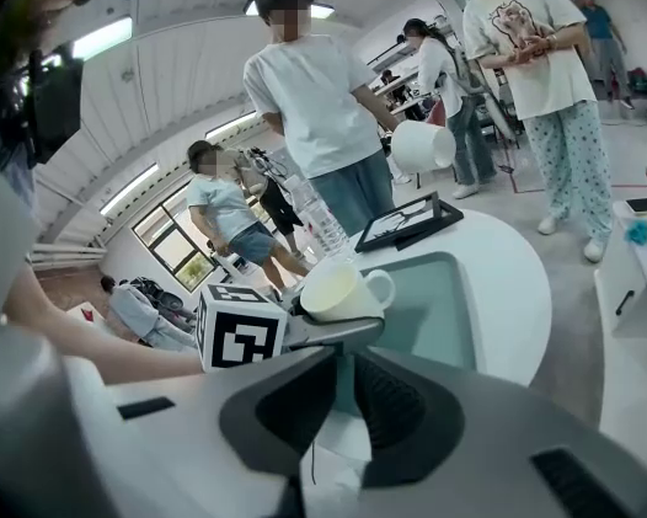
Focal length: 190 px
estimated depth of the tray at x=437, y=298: 224 mm
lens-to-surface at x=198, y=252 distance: 4080 mm
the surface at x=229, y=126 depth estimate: 2810 mm
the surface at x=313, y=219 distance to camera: 373 mm
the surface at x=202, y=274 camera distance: 4141 mm
